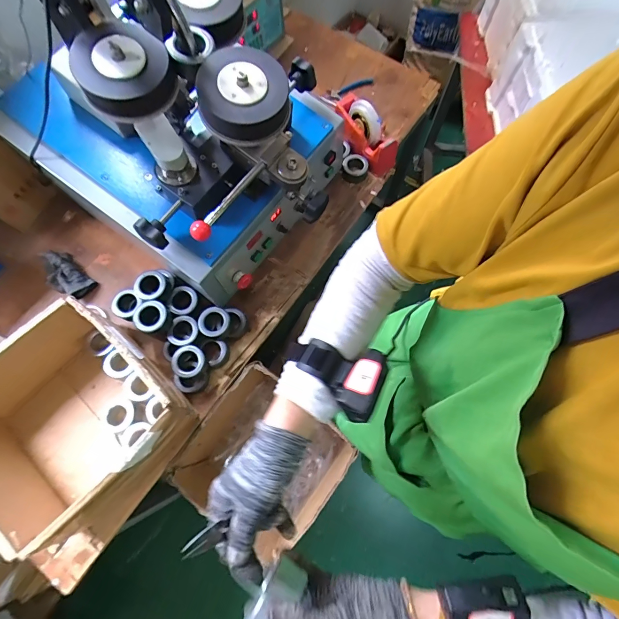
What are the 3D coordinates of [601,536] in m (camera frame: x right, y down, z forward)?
(0.179, 0.139, 0.214)

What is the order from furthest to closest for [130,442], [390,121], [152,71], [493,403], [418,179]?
[418,179] > [390,121] > [130,442] > [152,71] > [493,403]

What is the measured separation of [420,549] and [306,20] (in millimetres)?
1765

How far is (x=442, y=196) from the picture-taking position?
0.270 m

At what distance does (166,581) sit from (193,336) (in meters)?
1.092

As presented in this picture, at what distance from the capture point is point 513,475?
8.29 inches

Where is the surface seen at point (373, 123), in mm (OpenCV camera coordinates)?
(155, -450, 843)

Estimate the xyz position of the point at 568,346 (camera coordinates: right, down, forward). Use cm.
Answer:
(15.5, 2.2, 20.9)

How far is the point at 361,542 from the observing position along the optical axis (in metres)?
1.283

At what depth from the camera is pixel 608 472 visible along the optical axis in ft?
0.661

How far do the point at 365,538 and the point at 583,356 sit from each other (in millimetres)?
1358

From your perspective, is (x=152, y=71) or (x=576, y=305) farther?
(x=152, y=71)

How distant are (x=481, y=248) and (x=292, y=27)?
1.060 metres

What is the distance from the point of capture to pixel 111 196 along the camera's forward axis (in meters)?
0.682

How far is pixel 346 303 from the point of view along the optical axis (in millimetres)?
343

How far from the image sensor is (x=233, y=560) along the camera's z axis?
0.309m

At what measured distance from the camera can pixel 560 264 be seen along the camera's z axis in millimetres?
207

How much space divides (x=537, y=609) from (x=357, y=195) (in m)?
0.838

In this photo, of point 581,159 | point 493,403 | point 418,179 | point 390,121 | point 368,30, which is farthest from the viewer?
point 418,179

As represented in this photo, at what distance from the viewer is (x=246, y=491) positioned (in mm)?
305

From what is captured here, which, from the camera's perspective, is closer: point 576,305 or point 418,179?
point 576,305

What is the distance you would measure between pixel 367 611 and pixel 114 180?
2.551 ft

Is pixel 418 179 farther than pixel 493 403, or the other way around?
pixel 418 179
